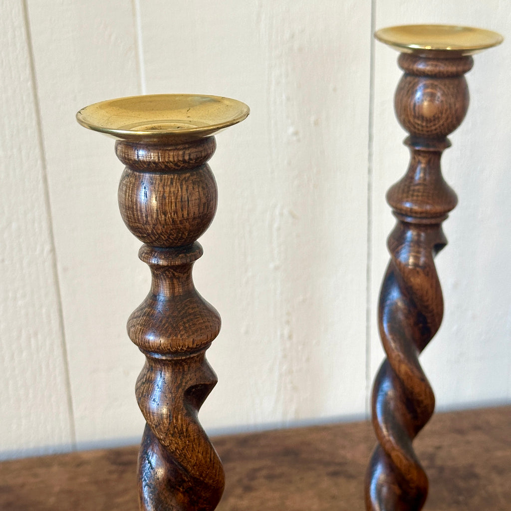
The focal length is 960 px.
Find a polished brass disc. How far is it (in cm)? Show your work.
Pixel: (163, 117)
Edge pixels: (78, 120), (248, 114)
Apparent size = √((248 - 78)² + (120 - 114)²) = 170 px
Actual size ≈ 6.4 cm
Depth = focal length · actual size / apparent size = 960 · 6.4 / 170 = 36.1 cm
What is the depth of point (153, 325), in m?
0.365
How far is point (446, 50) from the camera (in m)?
0.408
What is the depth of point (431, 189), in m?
0.440
